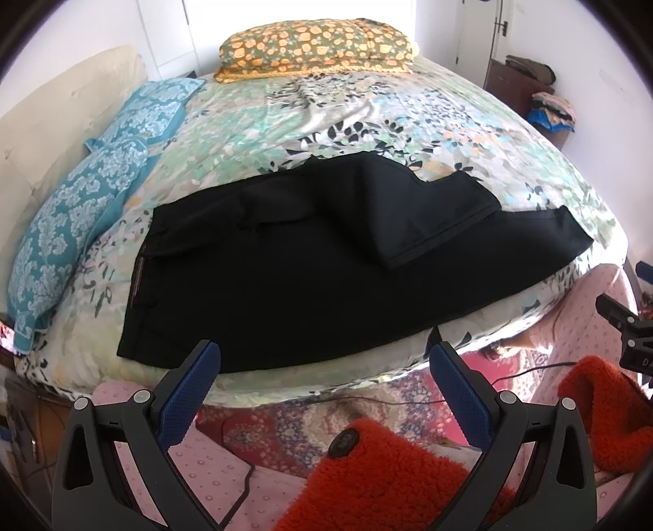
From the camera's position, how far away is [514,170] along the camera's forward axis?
0.49m

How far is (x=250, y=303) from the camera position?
332 millimetres

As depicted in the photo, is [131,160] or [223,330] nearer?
[223,330]

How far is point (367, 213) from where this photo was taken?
0.33 meters

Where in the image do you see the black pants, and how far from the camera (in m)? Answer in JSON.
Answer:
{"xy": [309, 281], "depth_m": 0.342}

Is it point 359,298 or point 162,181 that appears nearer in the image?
point 359,298

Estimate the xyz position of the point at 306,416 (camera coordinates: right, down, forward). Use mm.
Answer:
(-48, 420, 636)

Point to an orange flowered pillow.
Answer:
(318, 45)

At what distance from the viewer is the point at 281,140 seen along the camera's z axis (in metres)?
0.59

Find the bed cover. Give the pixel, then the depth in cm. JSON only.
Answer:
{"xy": [367, 110], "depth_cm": 65.1}

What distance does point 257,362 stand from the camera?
29.2 cm

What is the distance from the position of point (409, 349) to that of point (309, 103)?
787 mm

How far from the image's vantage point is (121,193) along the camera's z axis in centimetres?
50.7

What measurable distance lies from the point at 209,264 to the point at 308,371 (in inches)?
8.83

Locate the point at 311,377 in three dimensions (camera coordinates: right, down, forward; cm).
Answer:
(-1.5, 13.5, 29.7)

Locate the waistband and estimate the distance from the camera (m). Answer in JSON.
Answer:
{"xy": [137, 277], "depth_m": 0.374}

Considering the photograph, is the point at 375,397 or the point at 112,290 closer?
the point at 112,290

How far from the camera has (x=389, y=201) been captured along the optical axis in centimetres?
34.3

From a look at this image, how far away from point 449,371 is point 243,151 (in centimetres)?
65.8

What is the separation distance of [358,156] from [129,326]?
1.441 feet

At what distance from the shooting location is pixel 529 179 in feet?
1.52
